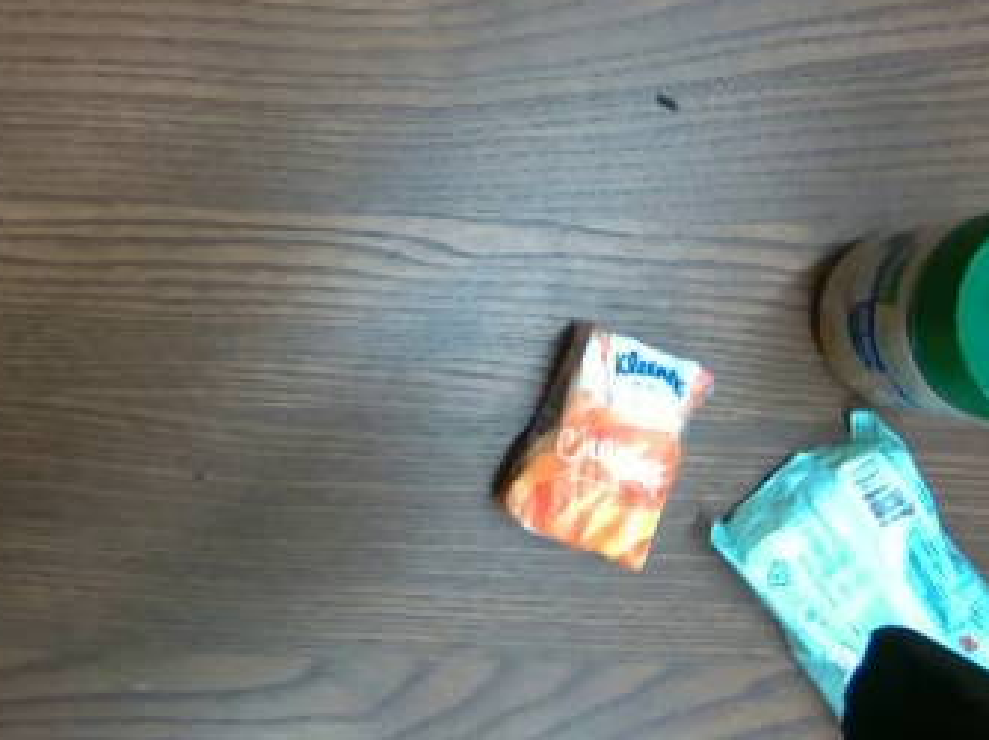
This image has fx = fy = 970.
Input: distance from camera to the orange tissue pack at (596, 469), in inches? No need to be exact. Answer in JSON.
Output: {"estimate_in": 13}
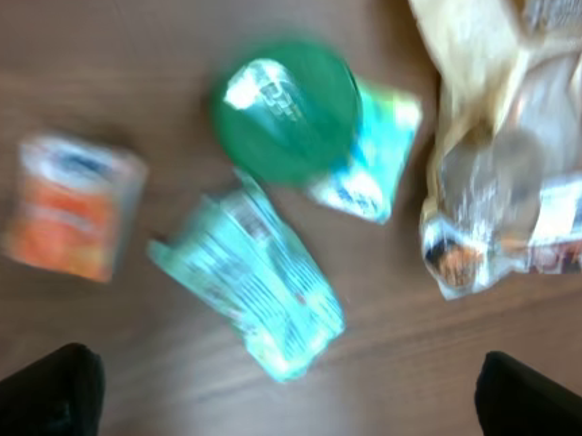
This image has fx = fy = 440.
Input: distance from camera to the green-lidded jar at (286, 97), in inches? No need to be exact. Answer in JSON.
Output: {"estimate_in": 7}
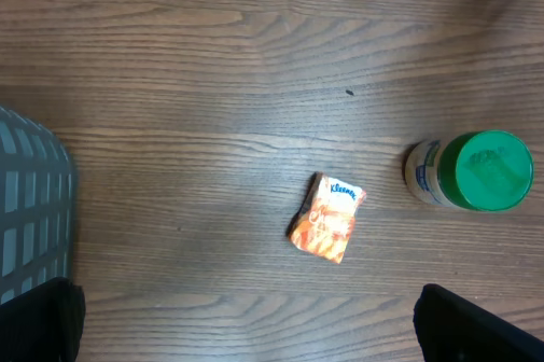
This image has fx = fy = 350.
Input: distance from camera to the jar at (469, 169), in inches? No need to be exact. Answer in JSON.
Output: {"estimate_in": 11}
